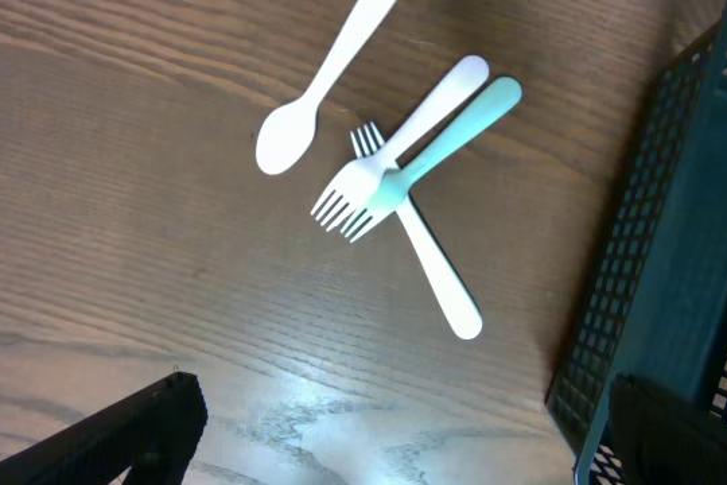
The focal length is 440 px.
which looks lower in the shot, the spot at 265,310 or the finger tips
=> the finger tips
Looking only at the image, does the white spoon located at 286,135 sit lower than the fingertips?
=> no
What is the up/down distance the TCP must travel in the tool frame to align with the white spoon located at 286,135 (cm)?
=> 0.8 centimetres up
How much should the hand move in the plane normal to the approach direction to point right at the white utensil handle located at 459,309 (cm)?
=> 4.1 centimetres right / 10.3 centimetres down
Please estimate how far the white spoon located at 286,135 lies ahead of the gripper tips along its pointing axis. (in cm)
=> ~22.6 centimetres
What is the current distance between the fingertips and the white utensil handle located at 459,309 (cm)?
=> ~21.4 centimetres
